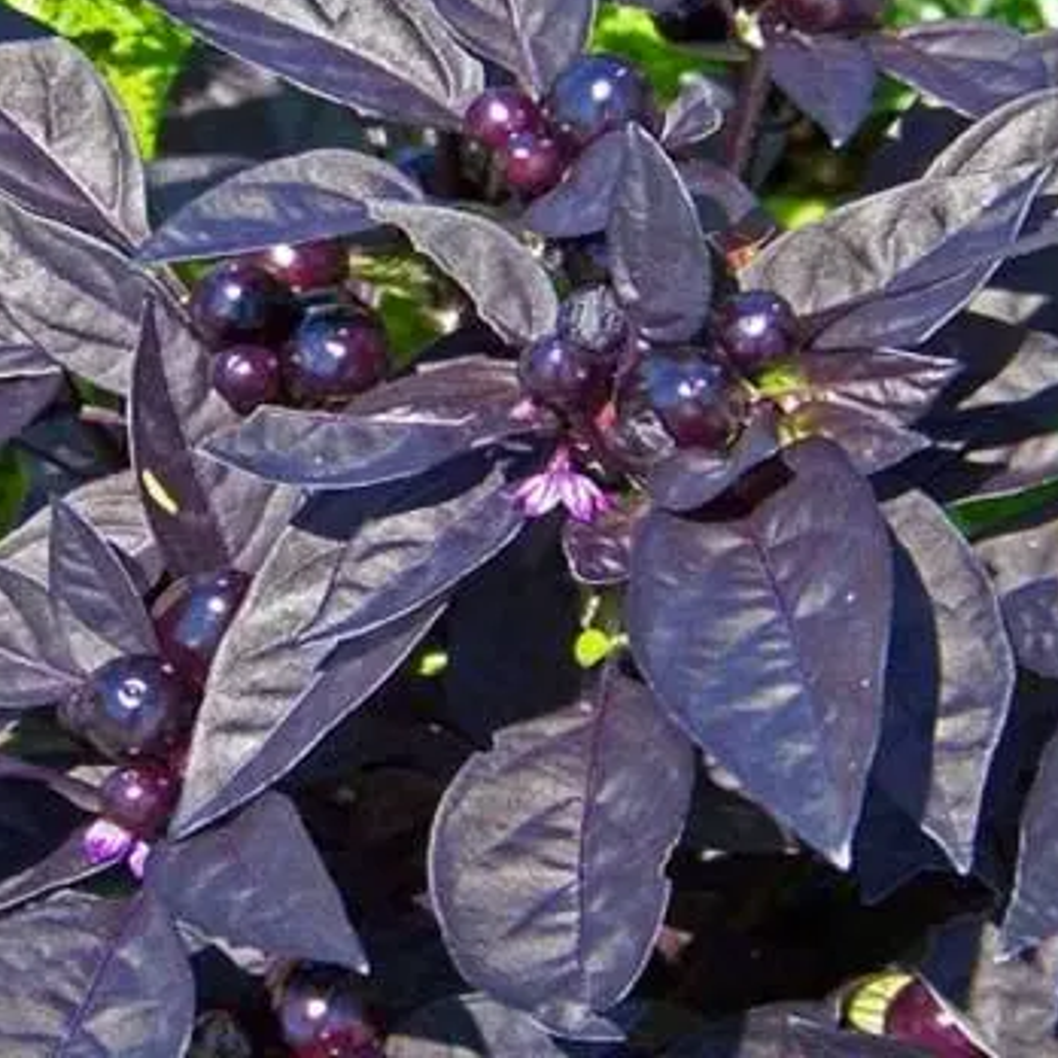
[request] How wide must the gripper open to fit around the dark purple leaf at (x=776, y=639)?
a. 8.7 cm
b. 2.7 cm
c. 4.8 cm
[reply] b
[request] camera to the dark purple leaf at (x=776, y=639) distance pls
a. 12.5 cm
b. 23.6 cm
c. 44.8 cm
[reply] c
